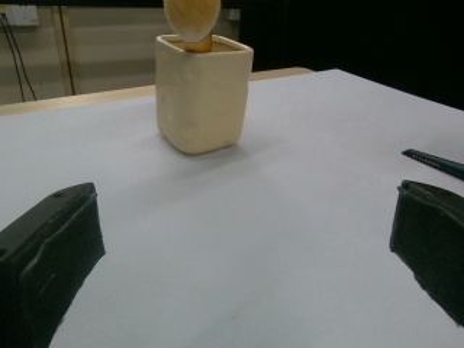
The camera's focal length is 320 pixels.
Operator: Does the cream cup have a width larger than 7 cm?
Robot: yes
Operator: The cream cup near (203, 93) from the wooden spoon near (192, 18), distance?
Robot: 7.5 cm
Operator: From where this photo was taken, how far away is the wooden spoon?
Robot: 23.7 cm
